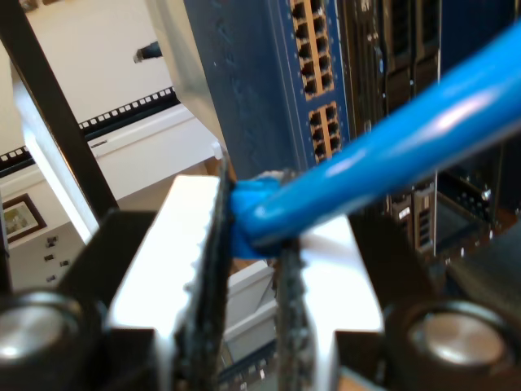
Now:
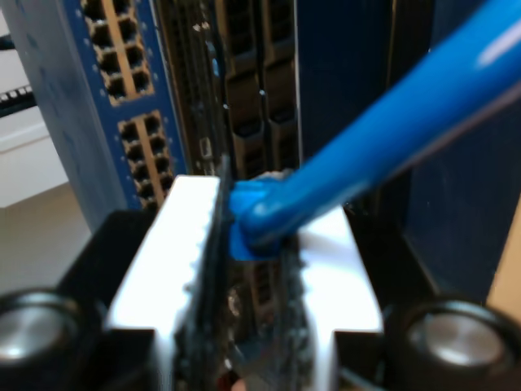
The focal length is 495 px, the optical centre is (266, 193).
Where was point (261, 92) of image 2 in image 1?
[411, 82]
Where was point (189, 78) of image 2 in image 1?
[360, 76]
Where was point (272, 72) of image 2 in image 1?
[420, 66]
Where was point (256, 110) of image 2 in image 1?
[407, 96]
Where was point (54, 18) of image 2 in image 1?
[265, 40]
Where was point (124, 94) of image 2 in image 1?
[315, 92]
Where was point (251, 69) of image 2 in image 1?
[405, 65]
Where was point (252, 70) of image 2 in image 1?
[406, 65]
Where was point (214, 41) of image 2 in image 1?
[380, 46]
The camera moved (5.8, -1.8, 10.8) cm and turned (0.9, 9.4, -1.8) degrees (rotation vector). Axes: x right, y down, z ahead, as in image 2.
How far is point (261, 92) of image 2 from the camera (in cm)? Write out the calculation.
In image 1: (411, 82)
Lens distortion: small
Corrected for the turn = (411, 82) rotated by (-0.9, -9.4, 1.8) degrees = (329, 97)
Disparity in x = 329 - 261 = 68 px
Pixels from centre = 329 - 266 = 63 px
Depth = (focal length × move right - pixels from centre × move ahead) / disparity = (495 × 5.8 - 63 × 10.8) / 68 = (2871 - 680.4) / 68 = 2190.6 / 68 = 32.2 cm
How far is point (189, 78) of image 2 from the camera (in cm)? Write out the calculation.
In image 1: (360, 76)
Lens distortion: small
Corrected for the turn = (360, 76) rotated by (-0.9, -9.4, 1.8) degrees = (281, 88)
Disparity in x = 281 - 189 = 92 px
Pixels from centre = 281 - 266 = 15 px
Depth = (focal length × move right - pixels from centre × move ahead) / disparity = (495 × 5.8 - 15 × 10.8) / 92 = (2871 - 162) / 92 = 2709 / 92 = 29.4 cm
